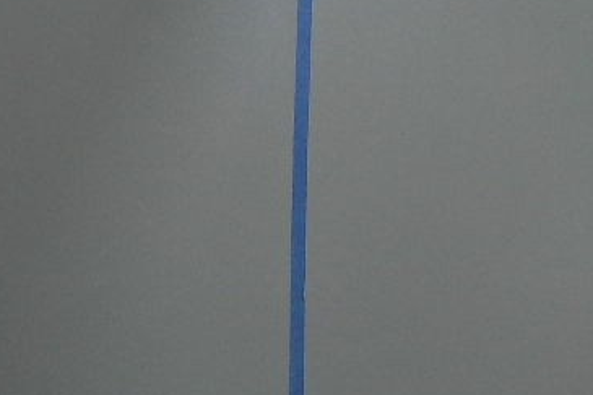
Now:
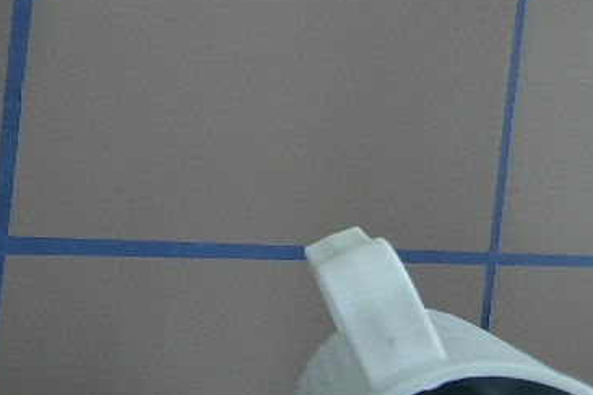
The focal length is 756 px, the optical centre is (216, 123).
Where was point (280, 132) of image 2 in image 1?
[528, 300]
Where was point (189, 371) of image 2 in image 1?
out of view
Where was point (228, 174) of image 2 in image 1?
[485, 347]
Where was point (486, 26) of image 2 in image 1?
out of view
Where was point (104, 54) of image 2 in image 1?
[368, 249]
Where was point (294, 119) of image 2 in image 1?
[540, 285]
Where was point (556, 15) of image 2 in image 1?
out of view
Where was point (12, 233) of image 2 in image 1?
out of view
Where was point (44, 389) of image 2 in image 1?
out of view
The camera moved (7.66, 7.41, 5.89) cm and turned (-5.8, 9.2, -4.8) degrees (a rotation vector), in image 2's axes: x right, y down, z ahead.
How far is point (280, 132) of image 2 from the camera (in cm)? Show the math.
In image 1: (528, 300)
Lens distortion: small
Corrected for the turn = (528, 300) rotated by (5.8, -9.2, 4.8) degrees = (378, 233)
Parallax in y = 233 - 132 = 101 px
Pixels from centre = 233 - 123 = 110 px
Depth = (focal length · move down - pixels from centre · move ahead) / parallax = (756 · 7.41 - 110 · 5.89) / 101 = (5601.96 - 647.9) / 101 = 4954.06 / 101 = 49.1 cm
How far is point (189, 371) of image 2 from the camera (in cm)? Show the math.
In image 1: out of view, so can't triangulate
Depth ≈ 46.6 cm
